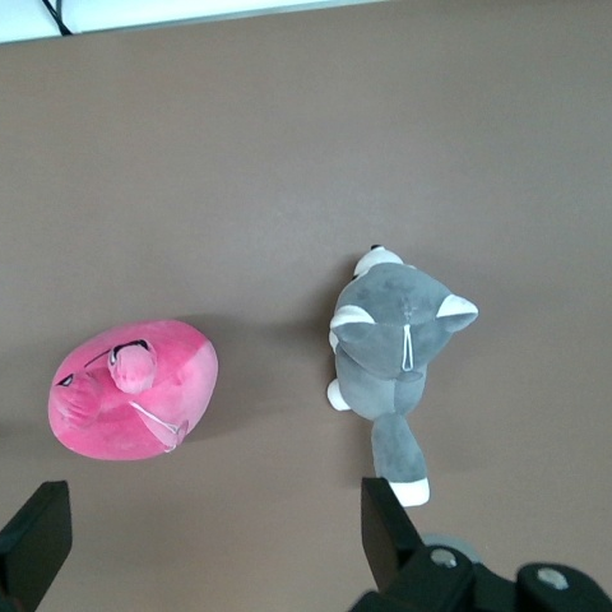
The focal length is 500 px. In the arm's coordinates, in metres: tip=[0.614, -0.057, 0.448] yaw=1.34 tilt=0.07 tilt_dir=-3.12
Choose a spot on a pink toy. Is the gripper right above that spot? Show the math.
Pink toy: at (131, 392)
Where the gripper would land: (243, 337)
Error right in the image ≈ -0.096 m
Error up in the image ≈ -0.028 m
Image right, in the arm's axes = (cos(yaw), sin(yaw)) = (cos(1.34), sin(1.34)) = (0.229, 0.973)
Image up, in the arm's axes = (-sin(yaw), cos(yaw)) = (-0.973, 0.229)
Move = error right * image right + error up * image up = -0.096 * (0.229, 0.973) + (-0.028) * (-0.973, 0.229) = (0.005, -0.100) m
New position = tip + move = (0.614, -0.057) + (0.005, -0.100) = (0.619, -0.157) m
Distance to move = sqrt(0.005^2 + (-0.100)^2) = 0.100 m
Lined up (within 0.02 m)? 0.100 >= 0.02, so no
